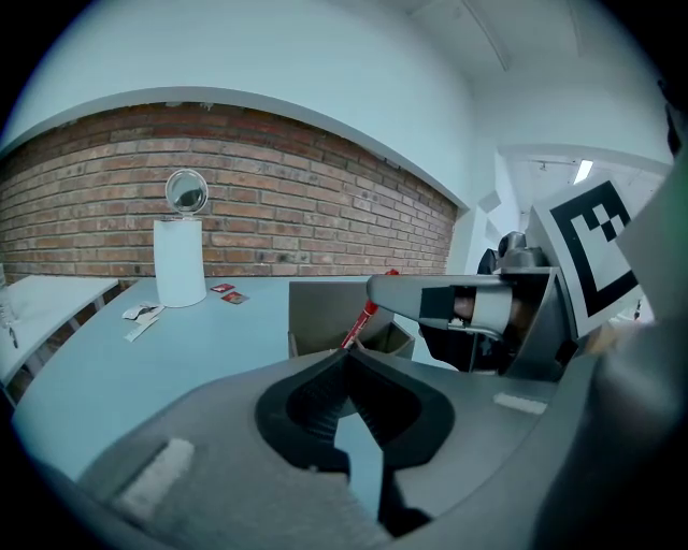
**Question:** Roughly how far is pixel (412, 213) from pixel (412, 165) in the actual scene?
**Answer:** 11.9 in.

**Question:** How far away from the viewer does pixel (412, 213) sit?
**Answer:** 37.7 in.

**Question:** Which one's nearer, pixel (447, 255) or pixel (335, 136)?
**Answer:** Pixel (335, 136).

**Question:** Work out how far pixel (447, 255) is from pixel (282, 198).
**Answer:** 56.2 in.

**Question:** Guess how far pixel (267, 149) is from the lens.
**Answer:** 19.1 in.

